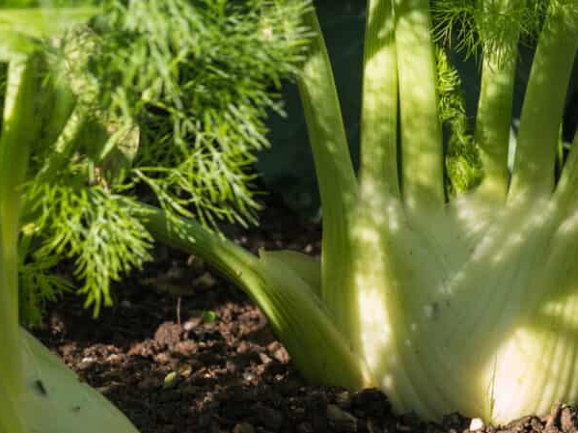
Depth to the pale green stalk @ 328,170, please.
0.65 m

